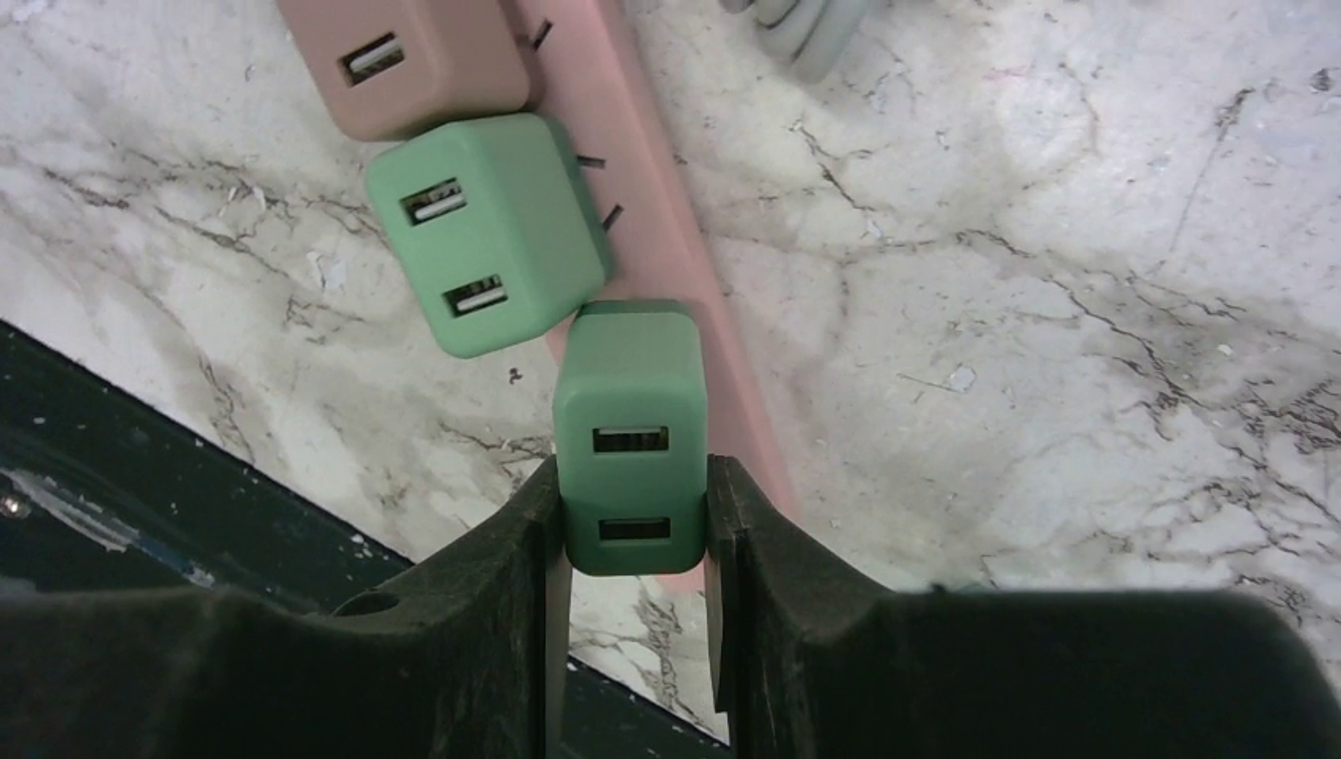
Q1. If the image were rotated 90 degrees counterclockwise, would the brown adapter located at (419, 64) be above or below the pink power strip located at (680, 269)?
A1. Below

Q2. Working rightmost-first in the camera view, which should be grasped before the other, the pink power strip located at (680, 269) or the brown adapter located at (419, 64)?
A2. The pink power strip

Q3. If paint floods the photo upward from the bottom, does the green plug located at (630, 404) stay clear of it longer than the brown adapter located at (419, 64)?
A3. No

